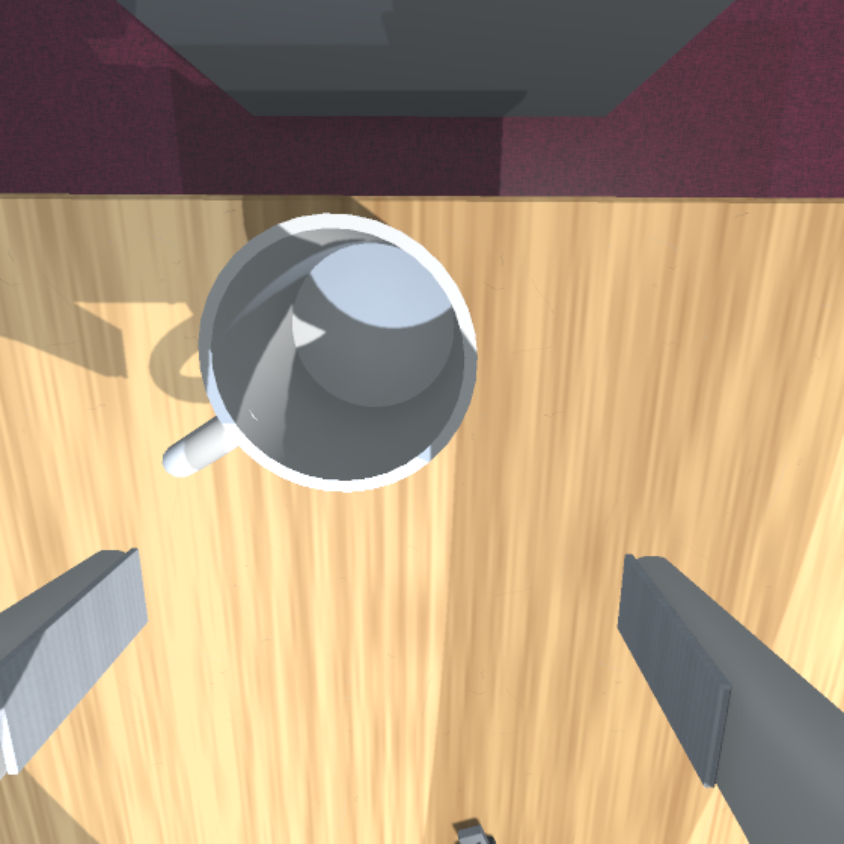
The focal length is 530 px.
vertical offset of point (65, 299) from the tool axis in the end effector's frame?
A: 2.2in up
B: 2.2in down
A

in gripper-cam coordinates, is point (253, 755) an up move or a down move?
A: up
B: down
B

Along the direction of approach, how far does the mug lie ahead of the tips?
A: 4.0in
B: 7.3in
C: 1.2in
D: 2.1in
A

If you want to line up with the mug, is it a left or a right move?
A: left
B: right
A

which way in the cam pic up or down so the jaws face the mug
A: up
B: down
A

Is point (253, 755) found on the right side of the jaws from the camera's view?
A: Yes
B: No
B

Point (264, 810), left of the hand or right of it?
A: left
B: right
A

